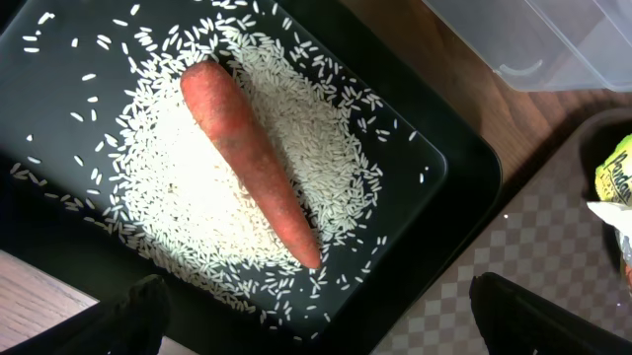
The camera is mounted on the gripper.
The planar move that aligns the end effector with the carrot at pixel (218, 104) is 4.8 centimeters to the left and 3.6 centimeters up.
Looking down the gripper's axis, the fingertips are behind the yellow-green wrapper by 13.4 centimeters.
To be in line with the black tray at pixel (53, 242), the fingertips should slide 13.5 centimeters to the left.
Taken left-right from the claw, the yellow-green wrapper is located 21.2 centimeters to the right.
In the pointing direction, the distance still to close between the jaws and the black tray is 6.0 centimeters.
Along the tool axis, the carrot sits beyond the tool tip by 8.7 centimeters.
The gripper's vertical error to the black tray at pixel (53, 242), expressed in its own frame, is 2.8 centimeters down.
